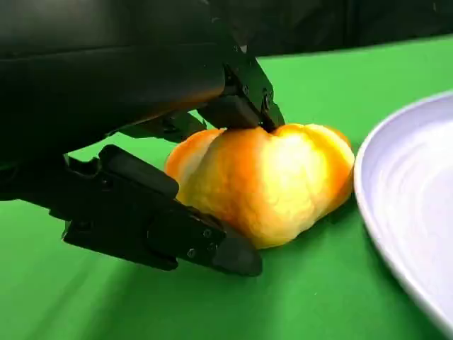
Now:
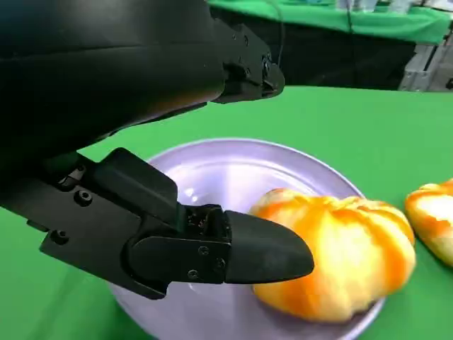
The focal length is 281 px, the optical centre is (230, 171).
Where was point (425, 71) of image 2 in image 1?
out of view
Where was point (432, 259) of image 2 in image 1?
out of view
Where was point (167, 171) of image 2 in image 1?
[408, 137]
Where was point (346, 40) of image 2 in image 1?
out of view
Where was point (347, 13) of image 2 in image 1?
out of view
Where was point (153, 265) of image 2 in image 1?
on the gripper
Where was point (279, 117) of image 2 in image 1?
out of view
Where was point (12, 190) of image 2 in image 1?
on the gripper
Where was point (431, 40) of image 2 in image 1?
out of view
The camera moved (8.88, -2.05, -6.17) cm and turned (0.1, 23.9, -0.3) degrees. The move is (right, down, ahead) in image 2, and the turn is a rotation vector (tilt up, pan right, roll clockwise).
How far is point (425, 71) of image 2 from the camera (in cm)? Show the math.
In image 1: out of view, so can't triangulate
Depth by eye ≈ 83.1 cm
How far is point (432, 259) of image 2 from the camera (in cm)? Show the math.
In image 1: out of view, so can't triangulate
Depth by eye ≈ 19.9 cm
